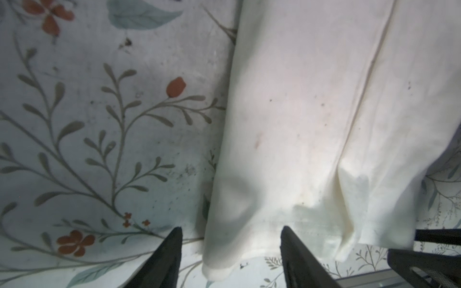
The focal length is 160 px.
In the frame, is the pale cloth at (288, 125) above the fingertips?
yes
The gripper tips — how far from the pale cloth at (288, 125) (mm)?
73 mm
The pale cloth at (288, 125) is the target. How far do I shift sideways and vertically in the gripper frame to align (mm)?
38 mm right; 52 mm up
